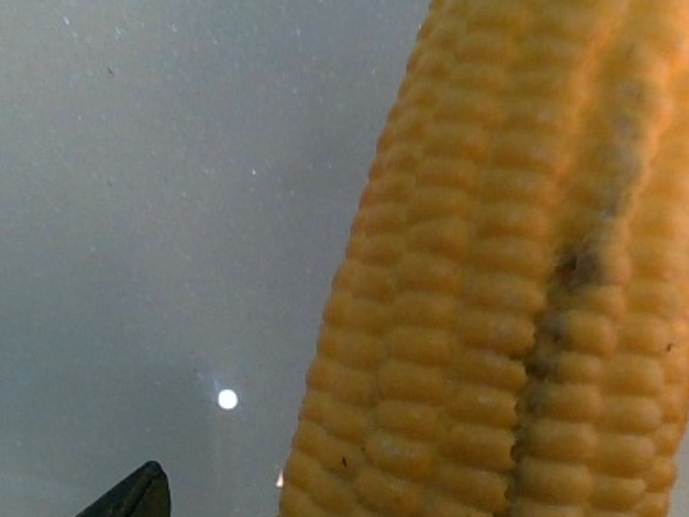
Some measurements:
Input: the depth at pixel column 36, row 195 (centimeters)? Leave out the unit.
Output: 12.2
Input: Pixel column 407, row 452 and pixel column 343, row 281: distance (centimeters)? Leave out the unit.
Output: 2.2
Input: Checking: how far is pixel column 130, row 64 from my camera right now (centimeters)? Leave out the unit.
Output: 12.3
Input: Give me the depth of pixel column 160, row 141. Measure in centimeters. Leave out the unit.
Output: 12.2
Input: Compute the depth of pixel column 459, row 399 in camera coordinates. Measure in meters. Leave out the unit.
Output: 0.070
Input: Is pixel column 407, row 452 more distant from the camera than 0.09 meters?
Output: no
